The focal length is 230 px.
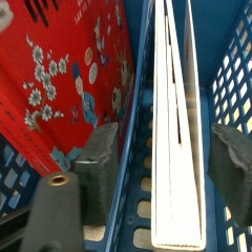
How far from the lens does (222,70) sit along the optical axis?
0.781 feet

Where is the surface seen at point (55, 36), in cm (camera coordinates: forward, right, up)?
(10.7, -3.2, 4.1)

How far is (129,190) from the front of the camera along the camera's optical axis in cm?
20.7

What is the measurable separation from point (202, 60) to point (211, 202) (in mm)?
161

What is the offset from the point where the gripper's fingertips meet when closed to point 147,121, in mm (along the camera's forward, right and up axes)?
(145, 7, 12)

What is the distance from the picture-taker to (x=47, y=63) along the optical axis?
0.335 feet

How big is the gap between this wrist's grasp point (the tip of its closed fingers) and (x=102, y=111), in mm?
69

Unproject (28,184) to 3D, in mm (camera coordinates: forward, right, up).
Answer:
(195, -80, -48)

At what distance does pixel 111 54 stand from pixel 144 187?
122 millimetres

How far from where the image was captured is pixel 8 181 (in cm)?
17.2

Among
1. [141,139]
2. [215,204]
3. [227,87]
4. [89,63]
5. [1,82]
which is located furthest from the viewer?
[141,139]

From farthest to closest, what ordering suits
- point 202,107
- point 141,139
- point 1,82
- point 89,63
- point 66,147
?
point 202,107 → point 141,139 → point 89,63 → point 66,147 → point 1,82

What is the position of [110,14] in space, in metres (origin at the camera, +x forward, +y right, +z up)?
(0.183, -0.012, 0.089)

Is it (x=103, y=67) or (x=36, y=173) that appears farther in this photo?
(x=36, y=173)

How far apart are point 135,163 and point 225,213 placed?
92 mm

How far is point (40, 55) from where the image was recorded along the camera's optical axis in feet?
0.32

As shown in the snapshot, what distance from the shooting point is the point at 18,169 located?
0.579 feet

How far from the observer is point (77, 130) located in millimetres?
132

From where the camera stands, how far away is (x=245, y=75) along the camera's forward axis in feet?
0.58

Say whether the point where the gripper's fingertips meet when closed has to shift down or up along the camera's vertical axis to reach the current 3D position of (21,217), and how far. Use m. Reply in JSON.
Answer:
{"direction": "down", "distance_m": 0.018}

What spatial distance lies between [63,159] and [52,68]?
0.04 meters

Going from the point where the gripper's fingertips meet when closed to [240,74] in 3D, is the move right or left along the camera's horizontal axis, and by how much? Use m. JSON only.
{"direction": "right", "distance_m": 0.085}

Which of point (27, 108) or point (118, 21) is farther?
point (118, 21)

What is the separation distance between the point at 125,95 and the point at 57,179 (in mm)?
170

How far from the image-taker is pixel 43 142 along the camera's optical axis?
103mm

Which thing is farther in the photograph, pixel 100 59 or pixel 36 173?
pixel 36 173

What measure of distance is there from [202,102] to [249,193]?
0.732ft
